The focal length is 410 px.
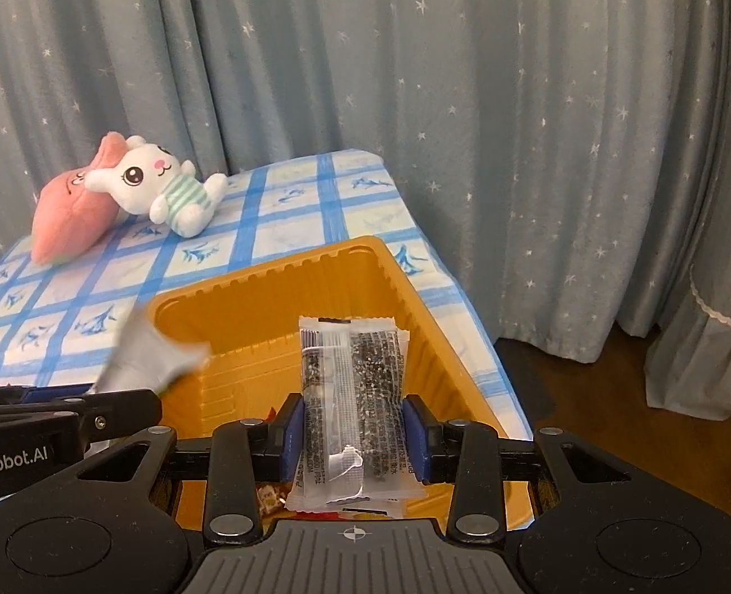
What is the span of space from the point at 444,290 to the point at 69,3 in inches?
34.01

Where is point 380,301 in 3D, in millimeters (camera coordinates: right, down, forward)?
(12, 4, 342)

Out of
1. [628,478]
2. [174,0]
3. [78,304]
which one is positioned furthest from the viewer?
[174,0]

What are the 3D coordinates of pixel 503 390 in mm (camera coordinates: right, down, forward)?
(103, 69, 297)

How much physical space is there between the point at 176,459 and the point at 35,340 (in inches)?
19.56

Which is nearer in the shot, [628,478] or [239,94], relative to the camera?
[628,478]

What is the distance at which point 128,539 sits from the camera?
4.7 cm

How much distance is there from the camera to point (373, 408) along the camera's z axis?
0.134 metres

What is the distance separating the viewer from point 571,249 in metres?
1.004

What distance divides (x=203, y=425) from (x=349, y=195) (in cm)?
37.8

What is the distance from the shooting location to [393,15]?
636 mm

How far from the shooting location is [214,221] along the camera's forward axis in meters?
0.573

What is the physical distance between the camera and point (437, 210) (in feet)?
2.875

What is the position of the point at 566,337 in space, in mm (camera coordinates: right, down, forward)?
(603, 118, 1159)

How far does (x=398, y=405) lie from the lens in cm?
13.6

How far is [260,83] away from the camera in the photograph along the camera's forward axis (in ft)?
2.072

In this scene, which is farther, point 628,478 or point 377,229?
point 377,229

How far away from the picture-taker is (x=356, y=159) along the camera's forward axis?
2.247 ft

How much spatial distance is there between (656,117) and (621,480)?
983mm

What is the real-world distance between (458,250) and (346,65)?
469 mm

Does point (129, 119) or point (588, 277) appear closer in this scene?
point (129, 119)

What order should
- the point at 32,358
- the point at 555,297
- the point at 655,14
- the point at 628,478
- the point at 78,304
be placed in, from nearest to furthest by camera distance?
the point at 628,478 → the point at 32,358 → the point at 78,304 → the point at 655,14 → the point at 555,297

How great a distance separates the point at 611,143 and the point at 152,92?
94.2 centimetres
